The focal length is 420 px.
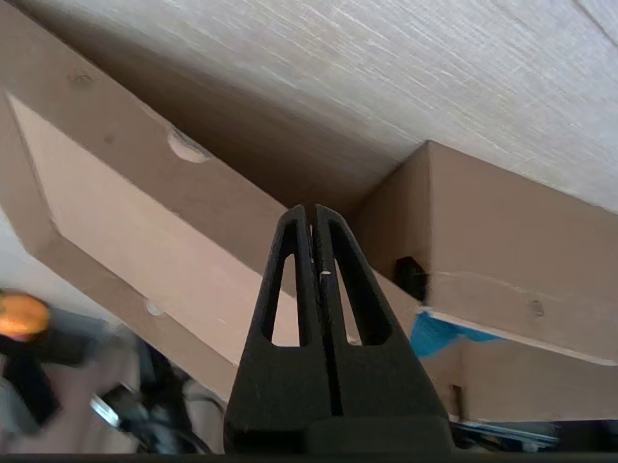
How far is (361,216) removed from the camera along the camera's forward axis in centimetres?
33.7

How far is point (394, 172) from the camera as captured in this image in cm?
31.5

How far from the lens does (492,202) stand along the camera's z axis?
0.913ft

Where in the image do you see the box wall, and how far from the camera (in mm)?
(538, 257), 273 mm

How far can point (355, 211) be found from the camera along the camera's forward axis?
35.5cm

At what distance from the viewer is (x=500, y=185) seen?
0.291 metres

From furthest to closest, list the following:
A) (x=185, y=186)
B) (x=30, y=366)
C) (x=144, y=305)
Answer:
(x=30, y=366) > (x=144, y=305) > (x=185, y=186)

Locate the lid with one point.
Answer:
(132, 226)

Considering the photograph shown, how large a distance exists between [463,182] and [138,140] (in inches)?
7.84

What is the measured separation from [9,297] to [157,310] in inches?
19.98

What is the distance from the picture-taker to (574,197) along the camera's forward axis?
321mm

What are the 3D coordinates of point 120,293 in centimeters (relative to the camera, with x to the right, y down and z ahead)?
(-22.7, 7.5, 48.1)

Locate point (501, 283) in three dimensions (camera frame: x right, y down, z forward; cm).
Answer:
(11.1, 3.0, 24.9)

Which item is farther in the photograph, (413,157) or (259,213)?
(413,157)

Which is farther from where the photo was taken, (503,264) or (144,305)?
(144,305)

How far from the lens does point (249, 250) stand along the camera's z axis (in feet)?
0.632

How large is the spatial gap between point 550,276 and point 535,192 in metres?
0.065

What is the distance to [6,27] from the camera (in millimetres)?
206

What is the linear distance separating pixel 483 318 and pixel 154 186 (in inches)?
7.32
